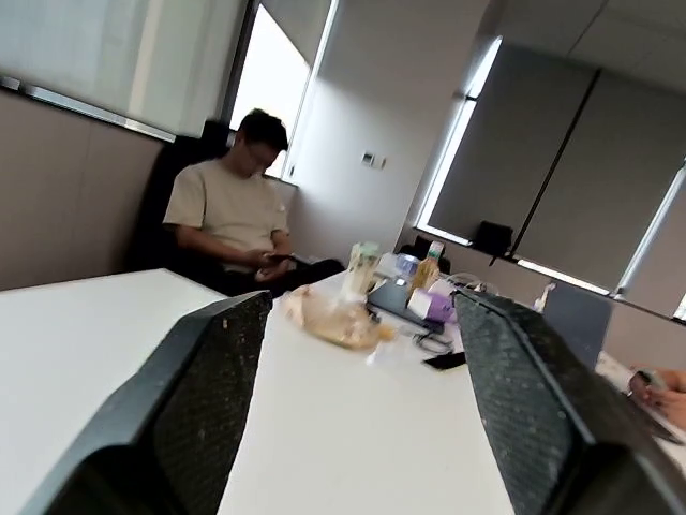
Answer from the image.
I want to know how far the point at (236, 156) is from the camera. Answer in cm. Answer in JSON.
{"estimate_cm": 116.0}
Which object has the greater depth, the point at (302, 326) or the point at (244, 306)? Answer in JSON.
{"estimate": "point at (302, 326)"}
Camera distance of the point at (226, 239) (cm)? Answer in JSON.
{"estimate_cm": 119.3}
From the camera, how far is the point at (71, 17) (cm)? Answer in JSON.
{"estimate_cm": 91.3}
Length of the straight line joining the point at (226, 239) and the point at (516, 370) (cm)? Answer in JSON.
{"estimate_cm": 124.4}
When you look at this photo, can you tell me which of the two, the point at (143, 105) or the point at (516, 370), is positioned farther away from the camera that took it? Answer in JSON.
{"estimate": "point at (143, 105)"}
